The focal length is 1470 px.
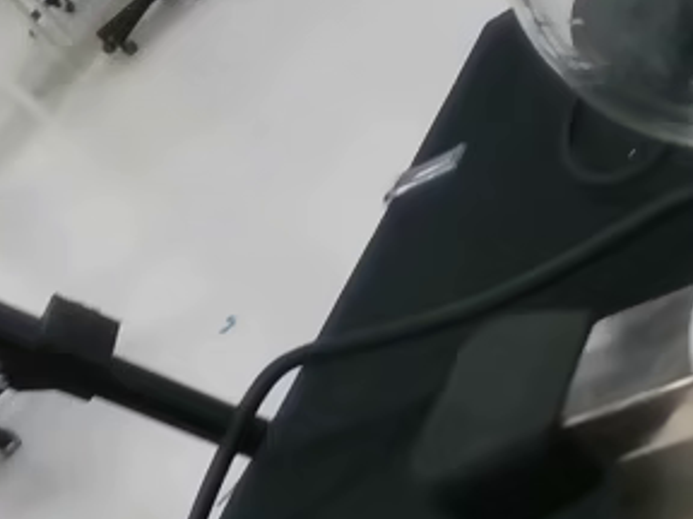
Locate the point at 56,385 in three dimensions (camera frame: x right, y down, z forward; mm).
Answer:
(-117, 52, 604)

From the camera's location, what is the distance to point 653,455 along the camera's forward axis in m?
0.231

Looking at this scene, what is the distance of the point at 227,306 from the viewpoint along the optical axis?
9.502 feet

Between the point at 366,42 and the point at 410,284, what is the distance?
3.013 meters

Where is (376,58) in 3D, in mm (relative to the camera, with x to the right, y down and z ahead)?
(71, -462, 3424)

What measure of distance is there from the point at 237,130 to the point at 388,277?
10.362ft

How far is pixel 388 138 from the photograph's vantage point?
9.780 feet

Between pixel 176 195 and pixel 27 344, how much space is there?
3111 mm

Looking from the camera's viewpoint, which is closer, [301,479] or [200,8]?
[301,479]

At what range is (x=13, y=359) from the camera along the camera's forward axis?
0.600 meters

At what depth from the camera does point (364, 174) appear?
2.925 meters

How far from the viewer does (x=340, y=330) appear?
630 mm

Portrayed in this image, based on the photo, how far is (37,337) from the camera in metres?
0.597

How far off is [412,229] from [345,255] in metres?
2.018

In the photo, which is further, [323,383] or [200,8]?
[200,8]

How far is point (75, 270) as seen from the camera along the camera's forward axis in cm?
380.4

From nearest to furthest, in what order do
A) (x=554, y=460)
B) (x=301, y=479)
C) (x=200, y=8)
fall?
(x=554, y=460) → (x=301, y=479) → (x=200, y=8)

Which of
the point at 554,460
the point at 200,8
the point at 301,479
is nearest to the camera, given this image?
the point at 554,460

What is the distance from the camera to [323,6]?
13.477 feet

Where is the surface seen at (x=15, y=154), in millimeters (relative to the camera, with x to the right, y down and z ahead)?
(-1149, -361, 5309)

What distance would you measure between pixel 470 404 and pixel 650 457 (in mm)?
34

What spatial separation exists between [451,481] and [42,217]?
4341 mm
